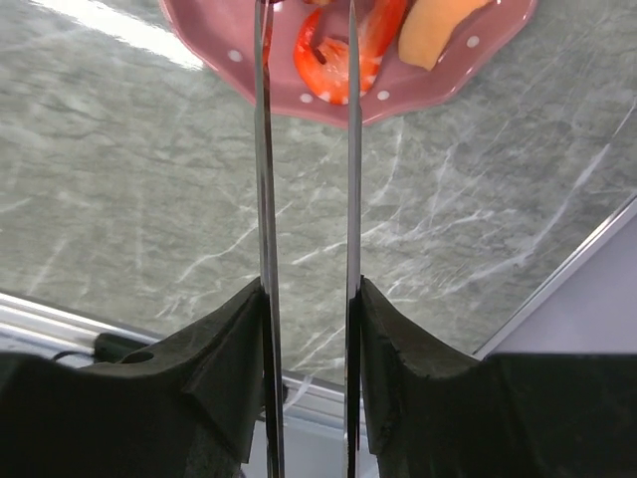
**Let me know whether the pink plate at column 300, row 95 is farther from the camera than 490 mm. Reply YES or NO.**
NO.

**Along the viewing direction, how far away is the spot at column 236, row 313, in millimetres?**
The camera depth at the spot at column 236, row 313 is 105 mm.

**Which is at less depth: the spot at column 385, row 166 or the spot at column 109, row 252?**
Of the spot at column 385, row 166 and the spot at column 109, row 252, nearest the camera position is the spot at column 385, row 166.

